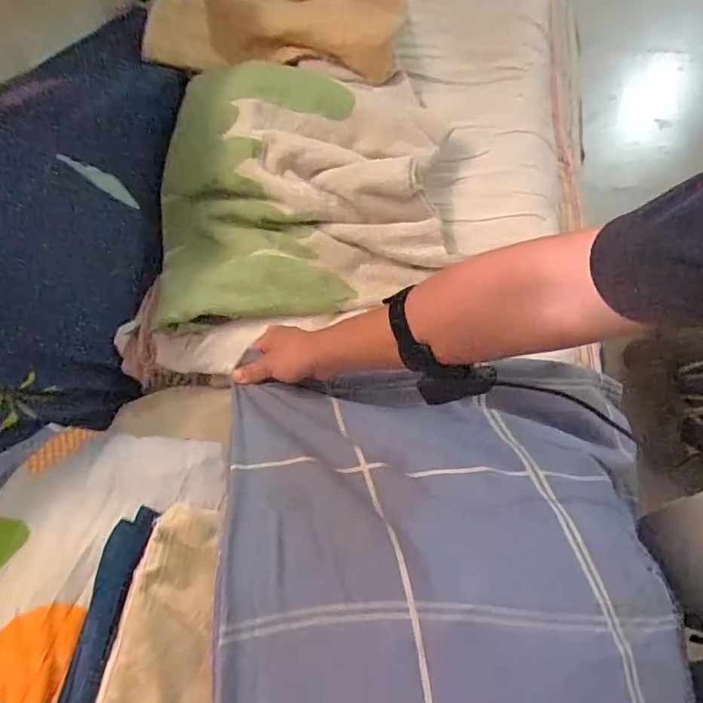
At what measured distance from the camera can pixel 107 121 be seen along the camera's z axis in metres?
0.772

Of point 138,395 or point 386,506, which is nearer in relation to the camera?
point 386,506

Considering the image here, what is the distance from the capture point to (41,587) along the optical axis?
439 millimetres

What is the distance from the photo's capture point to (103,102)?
763mm

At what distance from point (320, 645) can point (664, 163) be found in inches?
67.62

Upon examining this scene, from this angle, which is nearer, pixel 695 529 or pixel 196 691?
pixel 196 691

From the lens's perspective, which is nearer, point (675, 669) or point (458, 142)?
point (675, 669)

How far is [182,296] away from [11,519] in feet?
1.008

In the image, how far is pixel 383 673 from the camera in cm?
40.5

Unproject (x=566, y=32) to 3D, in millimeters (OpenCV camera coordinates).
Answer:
(490, -729, 1205)

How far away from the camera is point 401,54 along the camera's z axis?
2.913 feet

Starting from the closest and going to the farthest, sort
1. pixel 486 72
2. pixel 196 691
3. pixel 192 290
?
pixel 196 691 < pixel 192 290 < pixel 486 72

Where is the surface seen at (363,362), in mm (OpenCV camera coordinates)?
(12, 11, 521)

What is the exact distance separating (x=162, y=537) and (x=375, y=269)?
1.403 feet

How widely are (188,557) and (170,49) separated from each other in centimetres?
77.2

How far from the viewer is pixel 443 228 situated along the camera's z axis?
2.329 feet

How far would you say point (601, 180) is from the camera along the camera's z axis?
5.078ft

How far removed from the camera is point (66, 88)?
0.709m

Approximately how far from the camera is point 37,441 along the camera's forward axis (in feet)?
1.857

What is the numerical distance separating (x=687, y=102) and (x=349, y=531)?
5.879ft

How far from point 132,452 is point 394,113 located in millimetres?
562

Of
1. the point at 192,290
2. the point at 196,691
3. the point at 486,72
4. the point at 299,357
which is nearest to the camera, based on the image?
the point at 196,691

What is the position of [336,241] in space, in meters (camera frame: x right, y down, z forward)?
(-0.021, -0.149, 0.716)
